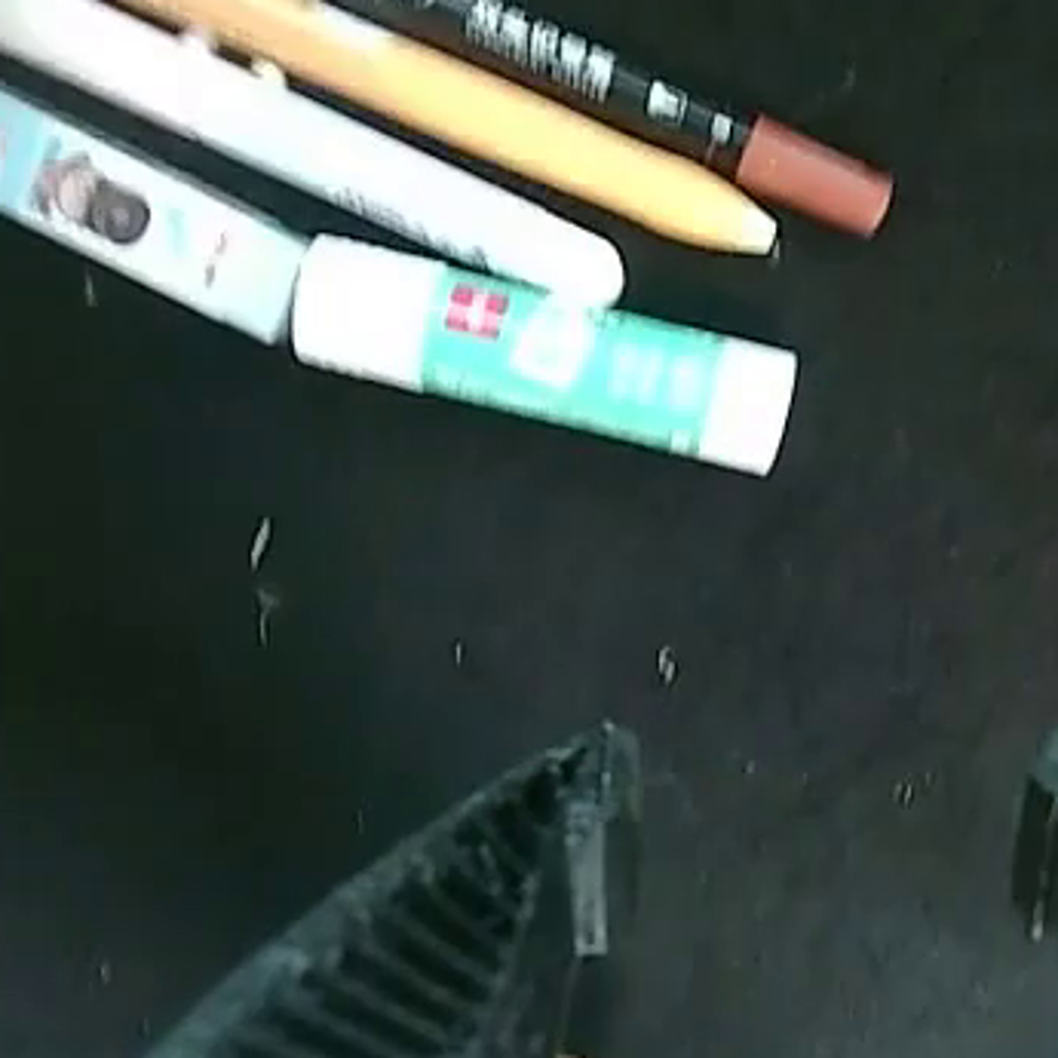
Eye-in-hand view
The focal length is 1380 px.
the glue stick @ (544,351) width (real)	2.0 cm
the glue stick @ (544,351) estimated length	8.3 cm
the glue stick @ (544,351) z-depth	22.6 cm
